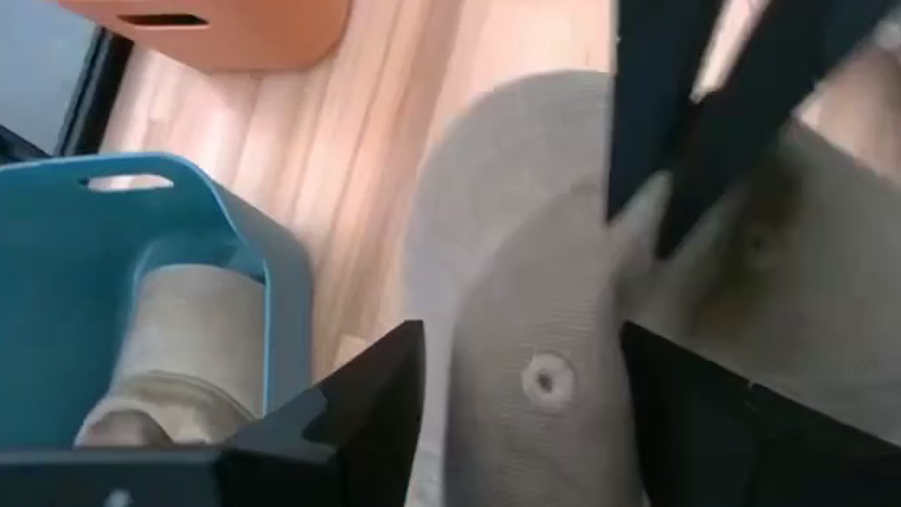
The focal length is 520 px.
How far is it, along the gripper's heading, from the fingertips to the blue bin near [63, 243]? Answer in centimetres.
22.3cm
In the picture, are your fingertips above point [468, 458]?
Yes
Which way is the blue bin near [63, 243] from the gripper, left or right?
Left
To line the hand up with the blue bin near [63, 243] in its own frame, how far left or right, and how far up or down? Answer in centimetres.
28.0cm to the left / 5.1cm down
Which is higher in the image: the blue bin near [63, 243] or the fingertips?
The blue bin near [63, 243]
